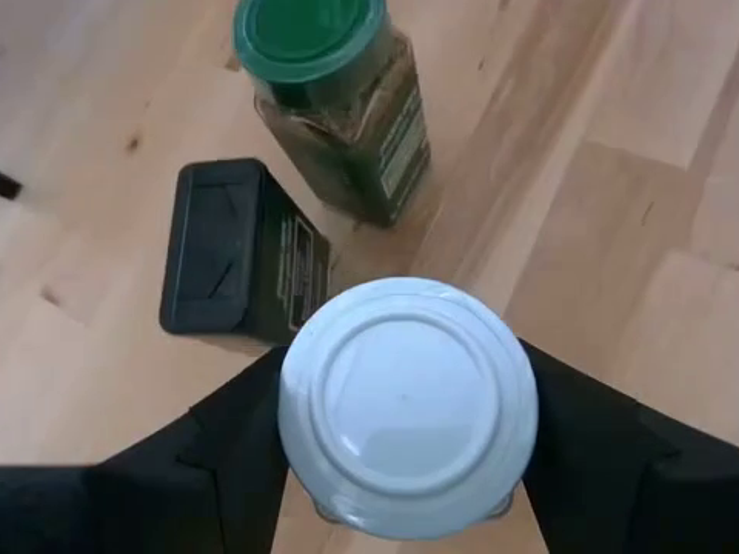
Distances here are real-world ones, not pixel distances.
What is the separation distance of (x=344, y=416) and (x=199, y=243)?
0.298 feet

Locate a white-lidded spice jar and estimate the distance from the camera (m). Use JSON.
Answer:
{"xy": [408, 403], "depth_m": 0.083}

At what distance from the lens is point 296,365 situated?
0.291 feet

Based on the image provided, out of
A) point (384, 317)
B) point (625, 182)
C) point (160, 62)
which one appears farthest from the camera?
point (160, 62)

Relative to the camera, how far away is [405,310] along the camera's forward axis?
0.090 m

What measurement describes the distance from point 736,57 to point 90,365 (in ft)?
1.078

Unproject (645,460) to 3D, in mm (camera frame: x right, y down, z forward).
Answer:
(33, 22, 60)

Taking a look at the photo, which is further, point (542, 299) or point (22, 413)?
point (22, 413)

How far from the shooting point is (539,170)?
22.4 cm

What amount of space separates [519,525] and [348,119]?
0.160 meters

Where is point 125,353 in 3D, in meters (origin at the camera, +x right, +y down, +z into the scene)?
(-0.121, 0.038, 0.241)

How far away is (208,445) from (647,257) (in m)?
0.198

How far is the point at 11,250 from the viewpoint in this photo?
0.272 m

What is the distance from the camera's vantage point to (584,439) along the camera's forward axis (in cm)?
6.9

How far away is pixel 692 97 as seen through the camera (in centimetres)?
21.9

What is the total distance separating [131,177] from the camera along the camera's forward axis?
0.879 feet

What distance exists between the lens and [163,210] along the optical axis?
258mm

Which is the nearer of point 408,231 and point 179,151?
point 408,231
